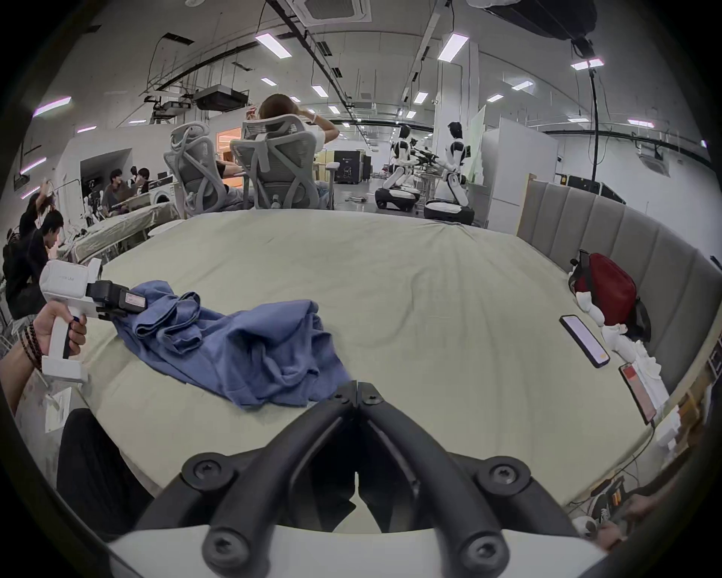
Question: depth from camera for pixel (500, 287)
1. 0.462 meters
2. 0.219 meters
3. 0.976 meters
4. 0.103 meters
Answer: 1. 0.462 meters

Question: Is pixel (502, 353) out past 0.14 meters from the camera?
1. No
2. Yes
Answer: 2. Yes

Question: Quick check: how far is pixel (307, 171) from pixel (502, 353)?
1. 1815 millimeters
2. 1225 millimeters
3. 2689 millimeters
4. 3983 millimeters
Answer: 2. 1225 millimeters

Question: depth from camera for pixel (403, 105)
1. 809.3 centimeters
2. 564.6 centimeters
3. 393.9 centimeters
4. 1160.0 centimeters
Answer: 2. 564.6 centimeters

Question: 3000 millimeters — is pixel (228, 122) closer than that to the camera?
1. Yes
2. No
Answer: 2. No

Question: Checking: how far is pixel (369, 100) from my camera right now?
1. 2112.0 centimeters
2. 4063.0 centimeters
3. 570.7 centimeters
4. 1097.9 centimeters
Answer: 3. 570.7 centimeters

